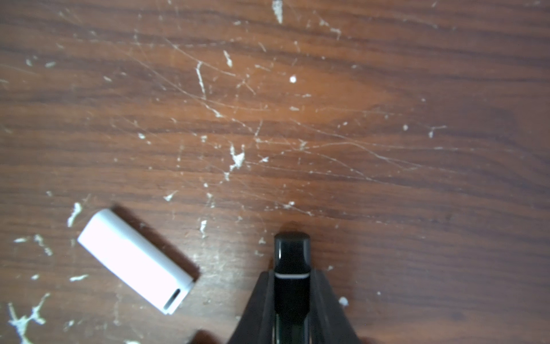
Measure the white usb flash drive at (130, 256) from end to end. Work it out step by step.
Real size ≈ 6.0 cm
Edge pixels: (88, 222), (182, 299)
Apparent size = √((182 − 88)² + (299 − 222)²) = 122 px
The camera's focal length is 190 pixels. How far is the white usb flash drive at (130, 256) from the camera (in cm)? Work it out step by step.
Depth = focal length × real size ÷ apparent size = 190 × 6.0 ÷ 122 = 9.3 cm
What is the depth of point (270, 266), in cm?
10.4
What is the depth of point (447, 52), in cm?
9.7
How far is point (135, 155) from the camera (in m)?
0.103
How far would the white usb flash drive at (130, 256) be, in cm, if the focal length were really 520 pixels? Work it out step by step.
Depth = focal length × real size ÷ apparent size = 520 × 6.0 ÷ 122 = 25.6 cm
